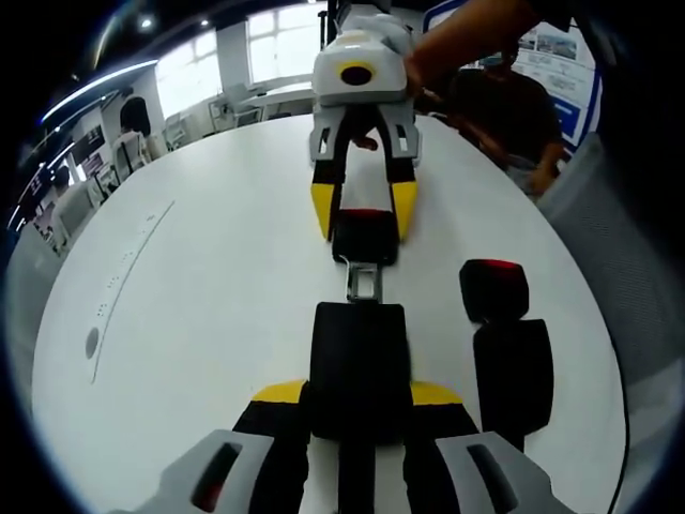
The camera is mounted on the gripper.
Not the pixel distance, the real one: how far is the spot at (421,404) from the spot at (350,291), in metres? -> Somewhere around 0.097 m.
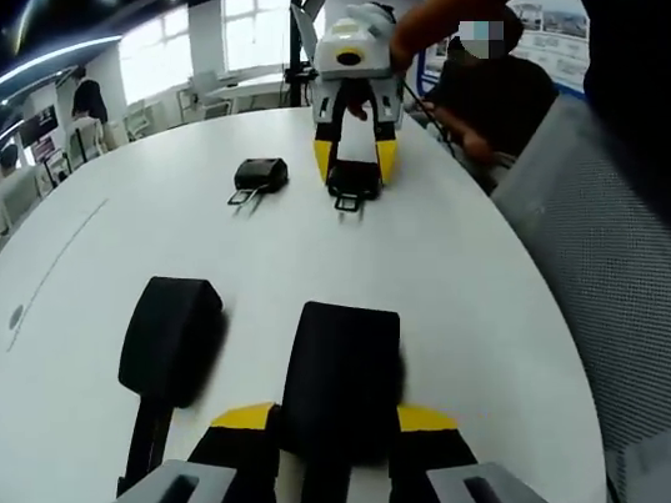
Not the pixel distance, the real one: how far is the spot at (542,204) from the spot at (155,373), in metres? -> Somewhere around 0.351 m.
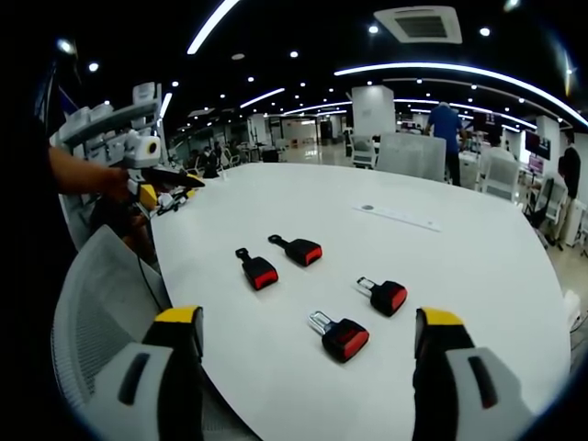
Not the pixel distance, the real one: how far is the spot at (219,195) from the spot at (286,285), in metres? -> Somewhere around 0.773 m.
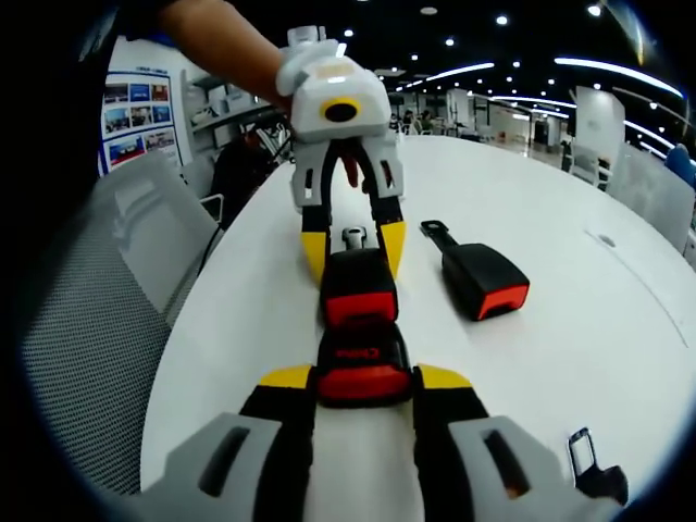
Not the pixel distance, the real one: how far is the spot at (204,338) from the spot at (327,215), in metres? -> Somewhere around 0.152 m.
